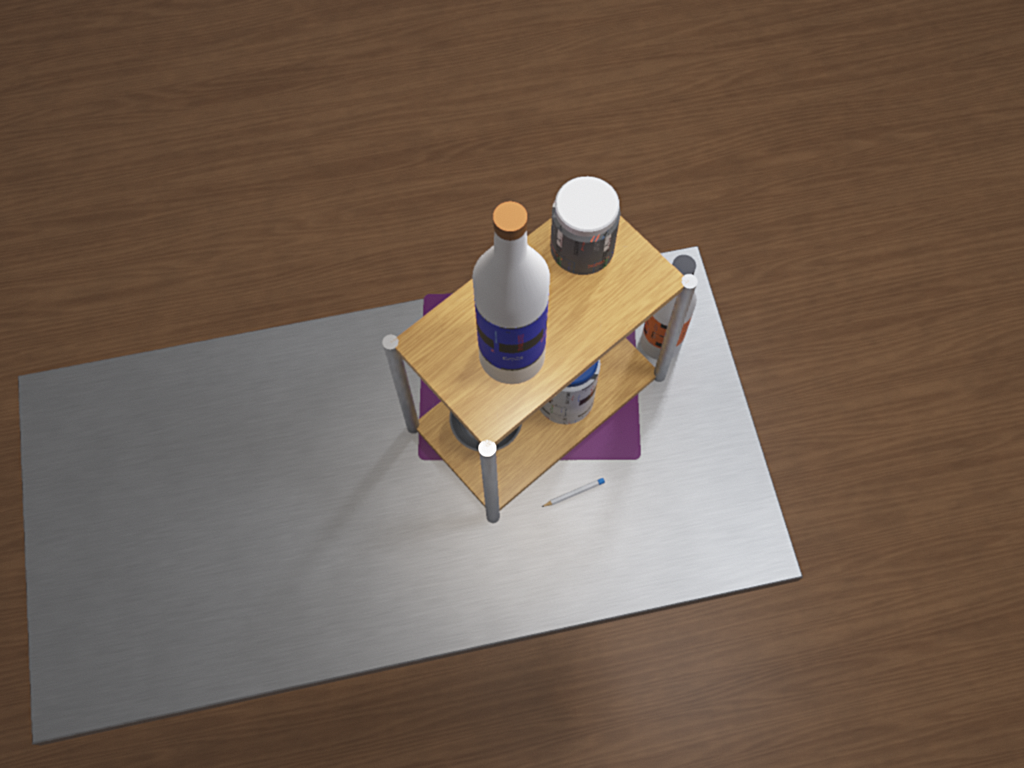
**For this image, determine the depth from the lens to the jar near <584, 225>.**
Around 116 centimeters.

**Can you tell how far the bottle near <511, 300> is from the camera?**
102 centimeters, roughly.

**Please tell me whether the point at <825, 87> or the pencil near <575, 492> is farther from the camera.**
The farther one is the point at <825, 87>.

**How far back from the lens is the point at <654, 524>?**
Somewhere near 144 centimeters.

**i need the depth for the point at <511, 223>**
I'd estimate 93 centimeters.

